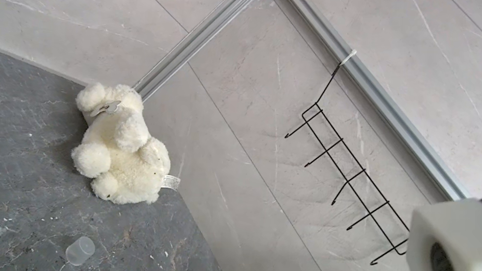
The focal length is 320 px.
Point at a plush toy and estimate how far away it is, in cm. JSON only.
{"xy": [120, 157], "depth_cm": 51.3}
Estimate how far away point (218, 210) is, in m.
0.812
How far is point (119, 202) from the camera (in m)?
0.540
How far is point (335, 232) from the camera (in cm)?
70.5
